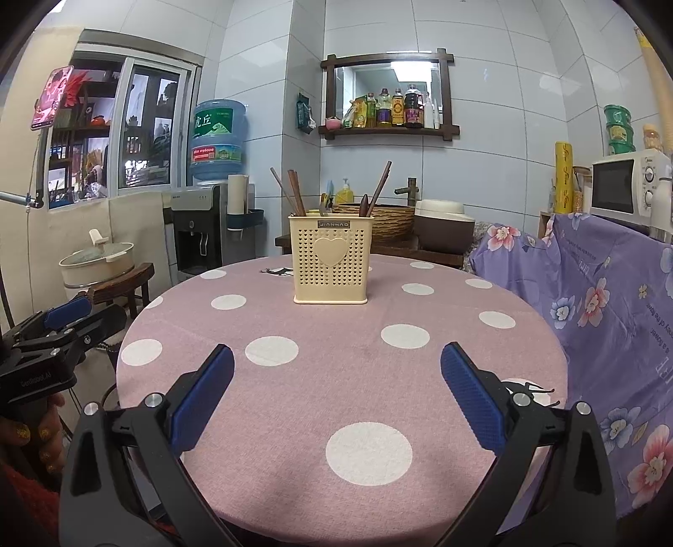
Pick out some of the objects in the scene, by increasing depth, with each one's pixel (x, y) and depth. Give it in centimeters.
- beige plastic utensil basket: [331, 253]; 43.3 cm
- wooden chopstick: [293, 179]; 45.0 cm
- brown container with white lid: [442, 226]; 83.6 cm
- blue water bottle: [219, 133]; 93.2 cm
- brown wicker basket: [390, 221]; 99.4 cm
- black water dispenser: [206, 238]; 103.0 cm
- yellow soap bottle: [345, 195]; 136.6 cm

